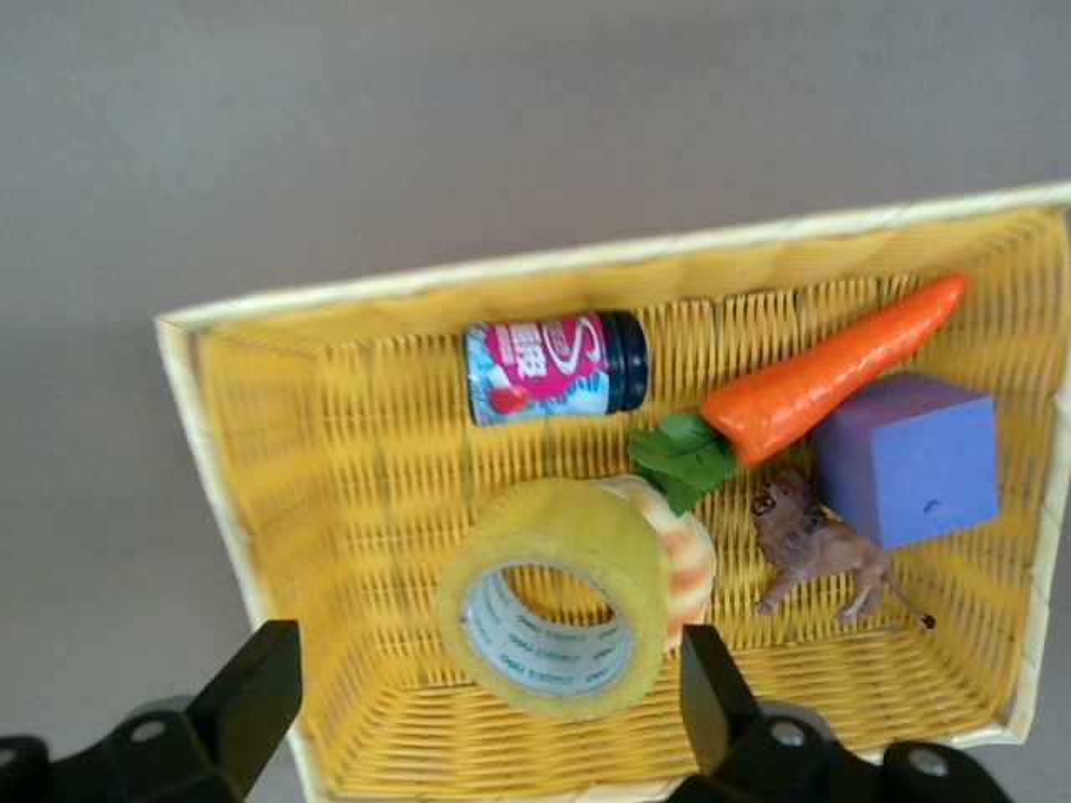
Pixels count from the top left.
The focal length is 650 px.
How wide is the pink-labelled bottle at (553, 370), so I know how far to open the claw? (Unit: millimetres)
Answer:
Roughly 43 millimetres
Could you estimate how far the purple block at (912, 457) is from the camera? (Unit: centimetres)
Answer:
Roughly 29.5 centimetres
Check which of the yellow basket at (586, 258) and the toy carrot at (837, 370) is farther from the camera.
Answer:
The toy carrot
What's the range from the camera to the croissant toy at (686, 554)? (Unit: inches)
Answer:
Roughly 13.0 inches
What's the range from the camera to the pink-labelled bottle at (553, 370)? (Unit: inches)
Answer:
Roughly 11.1 inches
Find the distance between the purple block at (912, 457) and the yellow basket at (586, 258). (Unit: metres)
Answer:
Roughly 0.178 metres
